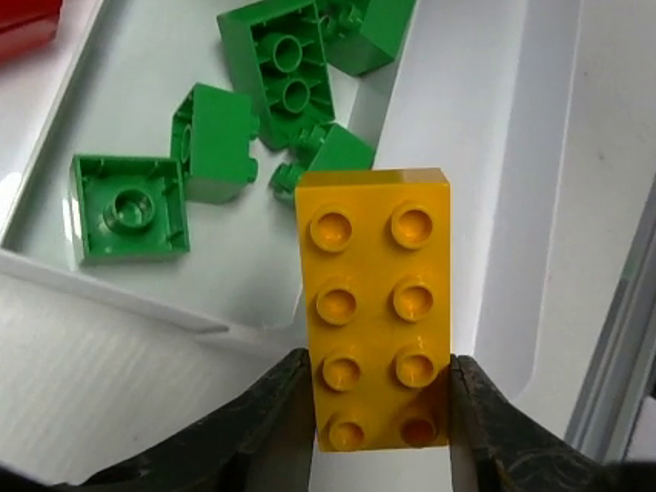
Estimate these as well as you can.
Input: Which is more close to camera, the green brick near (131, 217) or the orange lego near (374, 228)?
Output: the orange lego
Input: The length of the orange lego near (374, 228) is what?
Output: 0.063 meters
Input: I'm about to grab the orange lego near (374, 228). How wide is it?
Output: 0.031 meters
